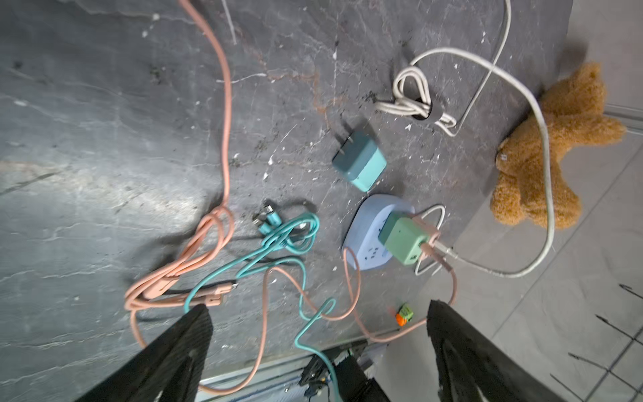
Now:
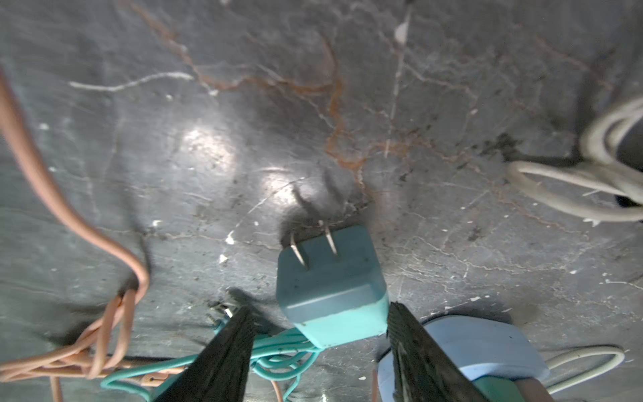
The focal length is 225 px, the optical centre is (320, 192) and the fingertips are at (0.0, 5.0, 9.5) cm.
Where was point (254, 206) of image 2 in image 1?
[283, 137]
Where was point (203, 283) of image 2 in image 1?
[252, 197]
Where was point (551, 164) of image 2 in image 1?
[388, 102]
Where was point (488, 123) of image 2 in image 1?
[365, 87]
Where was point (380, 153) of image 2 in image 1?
[332, 103]
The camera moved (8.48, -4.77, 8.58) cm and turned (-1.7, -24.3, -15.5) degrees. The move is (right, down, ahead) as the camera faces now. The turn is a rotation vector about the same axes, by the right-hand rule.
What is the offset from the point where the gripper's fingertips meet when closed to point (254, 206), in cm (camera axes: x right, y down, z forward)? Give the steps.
Match in image 1: (283, 137)
Lens distortion: small
With the camera's turn undone = (283, 137) rotated by (1.7, 24.3, 15.5) degrees = (397, 133)
Shift in x = 397 - 254 = 143 px
Pixels from centre = 397 - 320 = 77 px
Depth = (focal length · move right - pixels from centre · move ahead) / shift = (225 · 8.48 - 77 · 8.58) / 143 = (1908 - 660.66) / 143 = 1247.34 / 143 = 8.7 cm
Right of the camera = (x - centre x) · depth / focal length = (254 - 320) · 8.7 / 225 = -2.6 cm
Down from the camera = (y - centre y) · depth / focal length = (206 - 192) · 8.7 / 225 = 0.5 cm
Offset = (right, down, depth) - fingertips = (-2.6, 0.5, 8.7) - (0.0, 5.0, 9.5) = (-2.6, -4.5, -0.8) cm
Between the fingers? no
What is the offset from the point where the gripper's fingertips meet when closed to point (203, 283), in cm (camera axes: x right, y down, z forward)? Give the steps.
Match in image 1: (252, 197)
Lens distortion: small
With the camera's turn undone = (252, 197) rotated by (1.7, 24.3, 15.5) degrees = (350, 185)
Shift in x = 350 - 203 = 147 px
Pixels from centre = 350 - 320 = 30 px
Depth = (focal length · move right - pixels from centre · move ahead) / shift = (225 · 8.48 - 30 · 8.58) / 147 = (1908 - 257.4) / 147 = 1650.6 / 147 = 11.2 cm
Right of the camera ≈ -5.9 cm
Down from the camera ≈ 4.2 cm
Offset = (right, down, depth) - fingertips = (-5.9, 4.2, 11.2) - (0.0, 5.0, 9.5) = (-5.9, -0.8, 1.7) cm
Between the fingers? no
